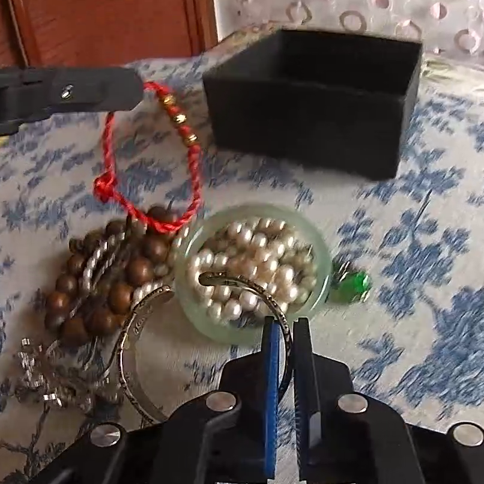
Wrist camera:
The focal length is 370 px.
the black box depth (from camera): 20 centimetres
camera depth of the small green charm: 16 centimetres
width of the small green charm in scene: 2 centimetres
